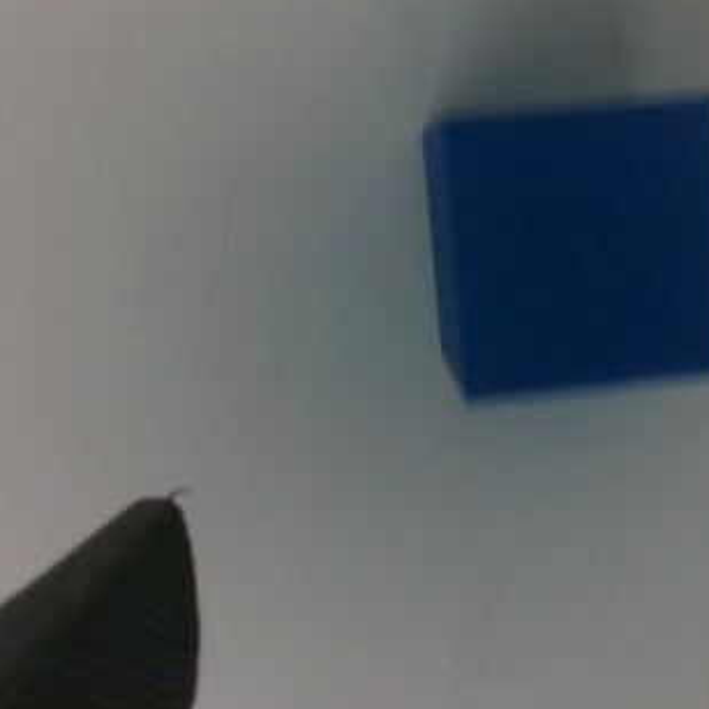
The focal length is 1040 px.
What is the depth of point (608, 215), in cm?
18.5
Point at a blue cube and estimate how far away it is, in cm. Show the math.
Pixel: (583, 245)
Opposite edges: (568, 107), (590, 387)
Size in pixels = √((590 - 568)² + (387 - 107)²) = 281 px
Actual size ≈ 5.0 cm
Depth = focal length × actual size / size in pixels = 1040 × 5.0 / 281 = 18.5 cm
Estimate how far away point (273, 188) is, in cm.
22.8
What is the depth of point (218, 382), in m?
0.233
